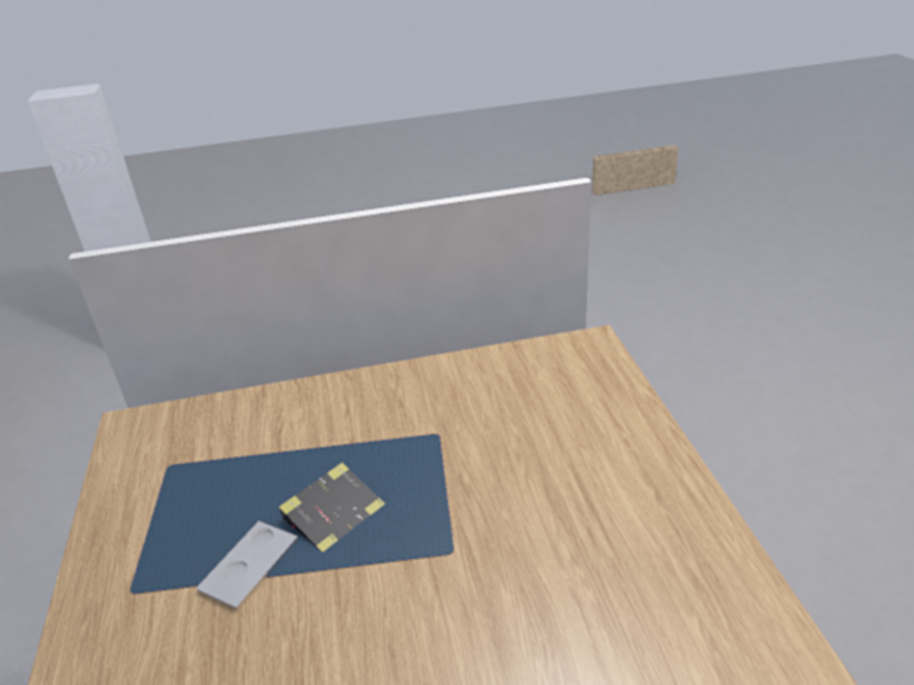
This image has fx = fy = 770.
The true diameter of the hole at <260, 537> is 4 centimeters.
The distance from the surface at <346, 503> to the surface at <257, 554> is 14 centimeters.
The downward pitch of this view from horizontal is 35 degrees.
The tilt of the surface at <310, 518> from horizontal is 16 degrees.
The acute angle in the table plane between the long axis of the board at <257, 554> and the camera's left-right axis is 62 degrees.
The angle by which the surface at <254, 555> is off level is 0 degrees.
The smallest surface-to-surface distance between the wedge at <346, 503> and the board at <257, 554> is 1 centimeter.
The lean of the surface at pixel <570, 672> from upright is 90 degrees.
